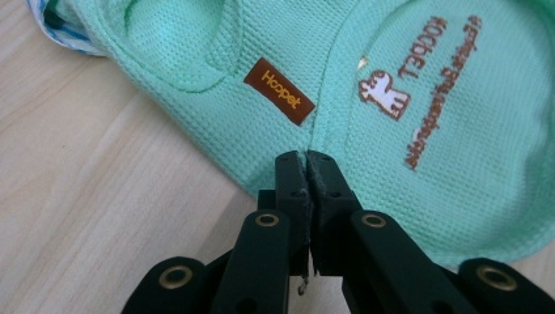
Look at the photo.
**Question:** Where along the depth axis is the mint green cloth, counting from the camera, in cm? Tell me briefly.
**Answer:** Seen from the camera, the mint green cloth lies at a depth of 12cm.

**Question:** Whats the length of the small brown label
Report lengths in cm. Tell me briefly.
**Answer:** Based on the photo, the length of the small brown label is estimated at 3cm.

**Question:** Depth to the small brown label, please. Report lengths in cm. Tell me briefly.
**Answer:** The camera sees the small brown label at a depth of 11cm.

